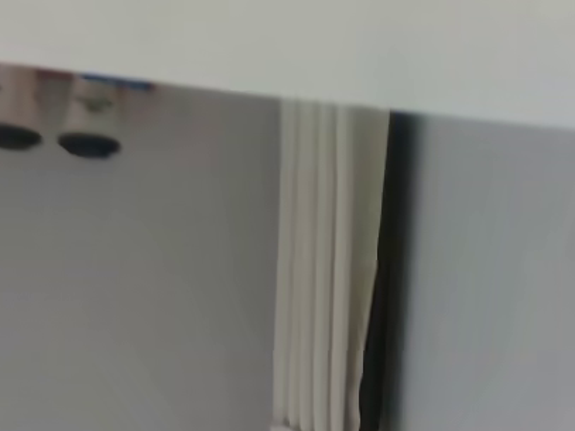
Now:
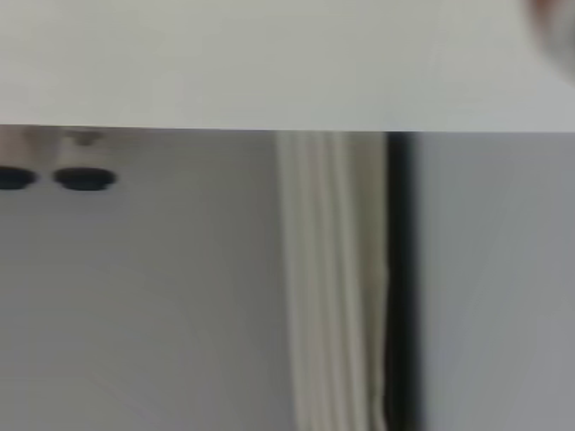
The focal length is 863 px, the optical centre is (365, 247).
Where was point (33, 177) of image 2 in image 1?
[38, 138]
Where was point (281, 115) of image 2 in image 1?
[295, 80]
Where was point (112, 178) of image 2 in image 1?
[115, 147]
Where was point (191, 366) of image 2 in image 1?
[174, 341]
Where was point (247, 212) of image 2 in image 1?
[246, 196]
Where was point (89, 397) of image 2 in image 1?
[70, 362]
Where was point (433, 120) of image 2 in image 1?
[440, 102]
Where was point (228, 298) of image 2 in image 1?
[217, 278]
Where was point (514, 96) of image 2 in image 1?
[521, 83]
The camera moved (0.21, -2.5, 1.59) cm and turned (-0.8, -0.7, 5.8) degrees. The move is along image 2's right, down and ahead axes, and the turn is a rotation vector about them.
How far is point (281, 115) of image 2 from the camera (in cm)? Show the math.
Match in image 1: (295, 80)
Lens distortion: small
Corrected for the turn = (295, 80) rotated by (0.8, 0.7, -5.8) degrees = (288, 75)
Disparity in y = 75 − 115 = -40 px
Pixels from centre = 75 − 247 = -172 px
Depth = (focal length × move down − pixels from centre × move ahead) ÷ disparity = (863 × (-2.5) − (-172) × 1.59) ÷ (-40) = (-2157.5 − (-273.48)) ÷ (-40) = -1884.02 ÷ (-40) = 47.1 cm
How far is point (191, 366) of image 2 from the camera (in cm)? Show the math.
Match in image 1: (174, 341)
Lens distortion: small
Corrected for the turn = (174, 341) rotated by (0.8, 0.7, -5.8) degrees = (195, 347)
Disparity in y = 347 − 366 = -19 px
Pixels from centre = 347 − 247 = 100 px
Depth = (focal length × move down − pixels from centre × move ahead) ÷ disparity = (863 × (-2.5) − 100 × 1.59) ÷ (-19) = (-2157.5 − 159) ÷ (-19) = -2316.5 ÷ (-19) = 121.9 cm
